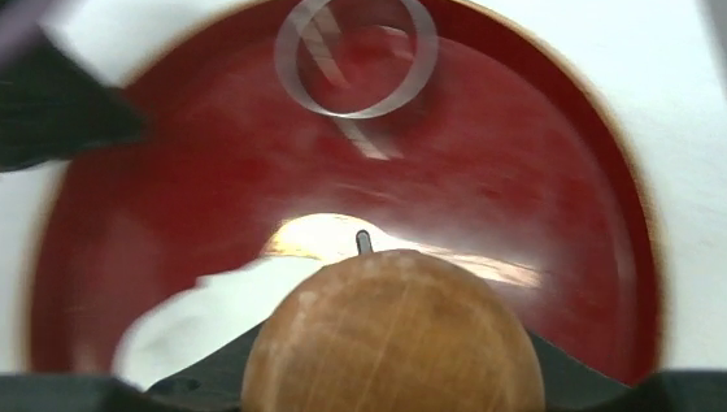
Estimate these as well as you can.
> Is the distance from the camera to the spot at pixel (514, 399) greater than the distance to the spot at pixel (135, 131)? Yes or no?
no
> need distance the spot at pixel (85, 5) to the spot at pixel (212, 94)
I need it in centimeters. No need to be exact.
11 cm
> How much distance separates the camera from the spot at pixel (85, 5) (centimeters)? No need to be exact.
35 cm
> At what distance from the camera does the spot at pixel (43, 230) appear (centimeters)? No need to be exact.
30 cm
